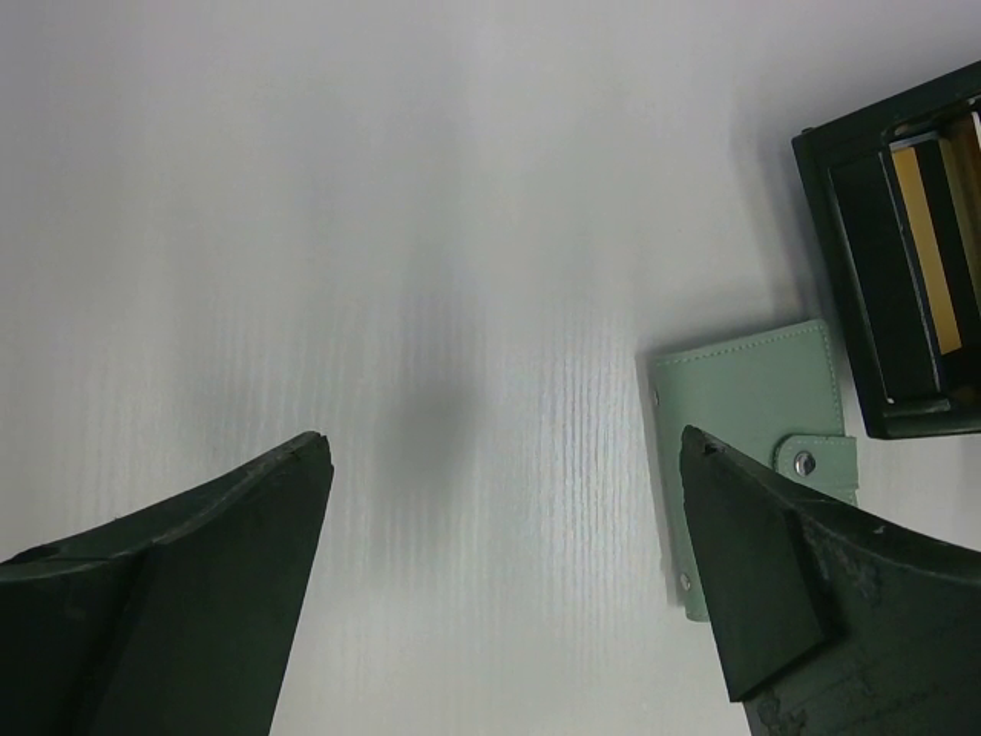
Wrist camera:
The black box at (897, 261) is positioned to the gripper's right.
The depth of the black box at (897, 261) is 21.0cm.
